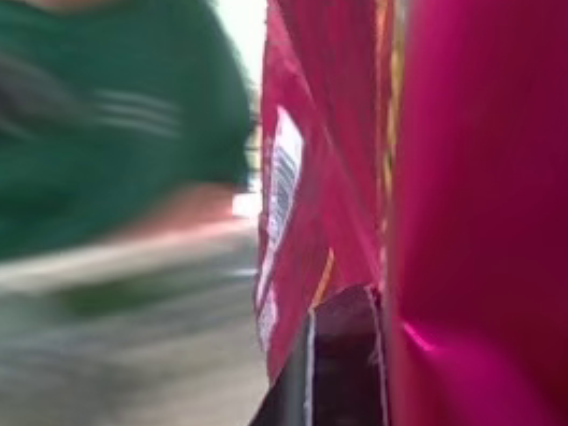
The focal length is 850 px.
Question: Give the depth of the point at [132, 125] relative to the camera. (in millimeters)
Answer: 924 mm

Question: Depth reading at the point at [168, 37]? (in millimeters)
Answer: 939 mm

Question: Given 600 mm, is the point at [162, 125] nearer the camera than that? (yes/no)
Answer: no

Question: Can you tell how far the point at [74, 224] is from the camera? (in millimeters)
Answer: 916 mm

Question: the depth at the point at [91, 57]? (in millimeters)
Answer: 913 mm

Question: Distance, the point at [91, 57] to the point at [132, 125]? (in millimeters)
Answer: 82 mm

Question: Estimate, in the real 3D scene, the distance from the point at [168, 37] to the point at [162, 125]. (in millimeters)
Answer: 95 mm

